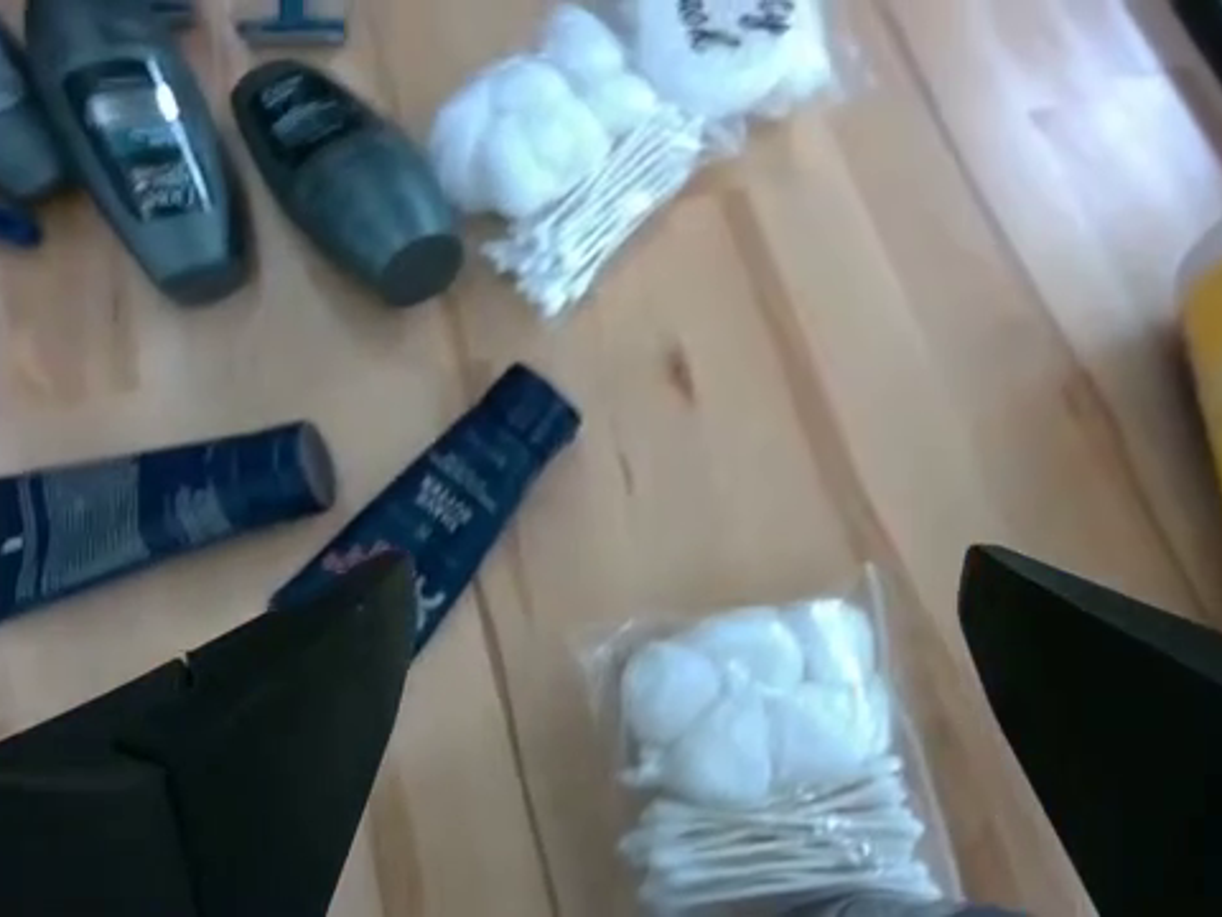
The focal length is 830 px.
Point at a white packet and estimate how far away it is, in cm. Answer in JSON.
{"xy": [749, 704], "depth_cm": 22.6}
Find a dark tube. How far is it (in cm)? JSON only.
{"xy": [87, 520], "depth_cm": 23.6}
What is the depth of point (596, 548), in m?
0.263
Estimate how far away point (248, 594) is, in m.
0.247
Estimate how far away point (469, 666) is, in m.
0.246
